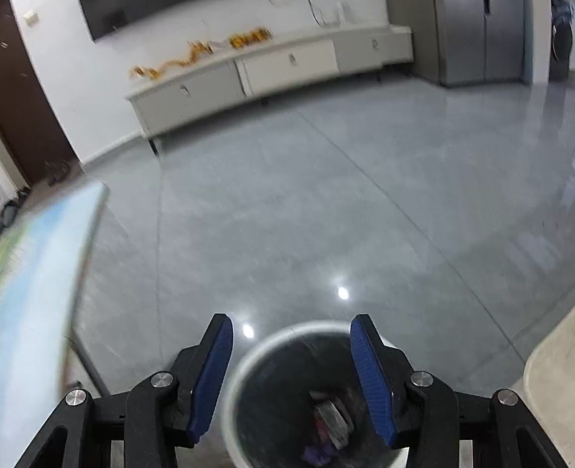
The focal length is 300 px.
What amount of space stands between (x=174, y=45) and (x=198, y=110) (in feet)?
1.65

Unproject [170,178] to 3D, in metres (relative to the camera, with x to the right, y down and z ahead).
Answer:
(-0.572, -0.273, 1.396)

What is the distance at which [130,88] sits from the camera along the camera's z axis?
5.267 feet

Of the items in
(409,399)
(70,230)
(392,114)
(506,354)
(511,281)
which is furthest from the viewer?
(392,114)

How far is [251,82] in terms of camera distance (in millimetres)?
1610

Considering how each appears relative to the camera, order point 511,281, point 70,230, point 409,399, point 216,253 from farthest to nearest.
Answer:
point 216,253
point 511,281
point 70,230
point 409,399

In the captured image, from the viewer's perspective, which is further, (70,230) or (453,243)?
(453,243)

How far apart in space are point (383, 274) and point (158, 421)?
761mm

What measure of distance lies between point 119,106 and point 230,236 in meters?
1.43

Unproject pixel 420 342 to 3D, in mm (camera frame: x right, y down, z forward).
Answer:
(302, 243, 609)

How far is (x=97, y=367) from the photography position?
69.4 cm

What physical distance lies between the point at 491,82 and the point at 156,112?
2.35 m

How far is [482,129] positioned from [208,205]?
1.34m

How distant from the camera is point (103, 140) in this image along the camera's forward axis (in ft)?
5.79

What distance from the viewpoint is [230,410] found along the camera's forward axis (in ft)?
1.10

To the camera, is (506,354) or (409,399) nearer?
(409,399)

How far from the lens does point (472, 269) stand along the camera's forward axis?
0.71 m

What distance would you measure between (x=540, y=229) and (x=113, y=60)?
7.599ft

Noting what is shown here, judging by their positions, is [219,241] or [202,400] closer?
[202,400]

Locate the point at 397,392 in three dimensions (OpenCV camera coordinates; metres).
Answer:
(0.030, 0.042, 0.070)

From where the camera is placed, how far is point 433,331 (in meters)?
0.62

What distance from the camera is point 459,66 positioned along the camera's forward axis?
153.1 cm

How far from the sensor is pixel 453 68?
1536 mm
